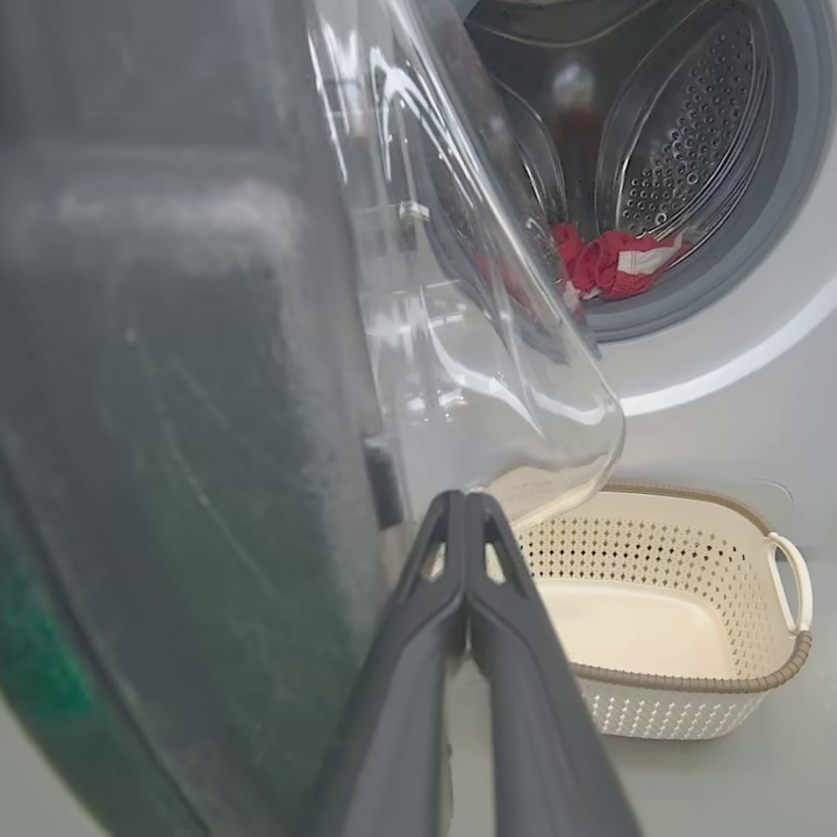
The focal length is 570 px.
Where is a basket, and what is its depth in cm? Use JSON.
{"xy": [686, 641], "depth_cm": 60.0}
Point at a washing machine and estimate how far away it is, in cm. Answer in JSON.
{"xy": [774, 129], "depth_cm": 42.3}
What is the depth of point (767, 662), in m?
0.490
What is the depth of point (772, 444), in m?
0.564
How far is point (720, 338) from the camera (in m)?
0.512
